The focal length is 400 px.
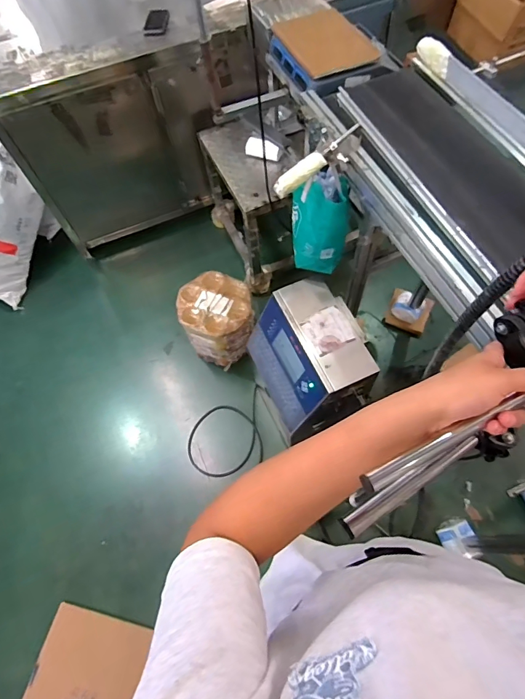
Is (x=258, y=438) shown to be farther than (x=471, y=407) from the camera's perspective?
Yes

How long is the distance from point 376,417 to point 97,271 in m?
2.03

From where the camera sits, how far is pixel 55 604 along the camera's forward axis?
1381 mm

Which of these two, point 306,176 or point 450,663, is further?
point 306,176

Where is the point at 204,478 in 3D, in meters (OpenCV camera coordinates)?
(-0.220, 0.491, 1.523)

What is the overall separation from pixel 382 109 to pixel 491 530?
1.40 meters

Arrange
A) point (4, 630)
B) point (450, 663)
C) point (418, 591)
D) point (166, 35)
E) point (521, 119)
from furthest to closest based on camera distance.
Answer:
point (166, 35) → point (4, 630) → point (521, 119) → point (418, 591) → point (450, 663)

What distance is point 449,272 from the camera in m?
0.84

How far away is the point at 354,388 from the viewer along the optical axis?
3.810 feet

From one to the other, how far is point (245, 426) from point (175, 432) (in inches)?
11.34

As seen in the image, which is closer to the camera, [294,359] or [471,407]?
[471,407]

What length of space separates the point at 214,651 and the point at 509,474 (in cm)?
144.8

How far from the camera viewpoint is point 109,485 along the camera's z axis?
1559 millimetres

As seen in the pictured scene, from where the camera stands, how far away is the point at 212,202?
2.13 meters

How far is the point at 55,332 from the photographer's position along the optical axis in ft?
6.39

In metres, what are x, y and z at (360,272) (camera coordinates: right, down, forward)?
(0.308, -0.240, 1.254)

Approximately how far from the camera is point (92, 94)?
1.45 meters

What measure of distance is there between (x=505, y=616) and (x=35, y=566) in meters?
1.63

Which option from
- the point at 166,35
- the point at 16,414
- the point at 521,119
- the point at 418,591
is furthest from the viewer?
the point at 16,414

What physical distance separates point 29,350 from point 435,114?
1.87m

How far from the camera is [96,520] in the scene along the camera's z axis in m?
1.50

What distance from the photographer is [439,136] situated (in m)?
1.03

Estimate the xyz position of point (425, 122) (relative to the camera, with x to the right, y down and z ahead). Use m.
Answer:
(0.436, -0.605, 1.064)
